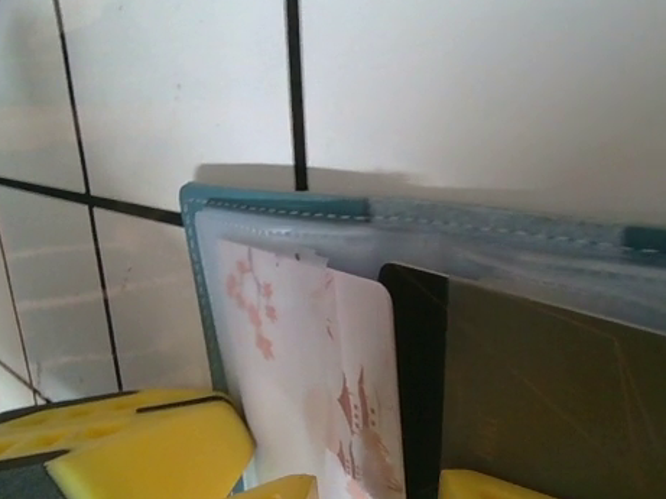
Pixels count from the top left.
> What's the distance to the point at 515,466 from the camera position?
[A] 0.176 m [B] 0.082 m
[B]
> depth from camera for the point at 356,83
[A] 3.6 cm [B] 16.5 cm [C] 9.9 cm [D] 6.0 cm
[C]
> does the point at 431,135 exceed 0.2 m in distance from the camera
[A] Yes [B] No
[B]
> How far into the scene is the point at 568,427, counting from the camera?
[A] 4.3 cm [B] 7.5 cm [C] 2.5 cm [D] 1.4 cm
[B]
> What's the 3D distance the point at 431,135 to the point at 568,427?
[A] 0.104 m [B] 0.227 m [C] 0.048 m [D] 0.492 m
[C]
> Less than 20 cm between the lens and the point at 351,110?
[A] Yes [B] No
[A]
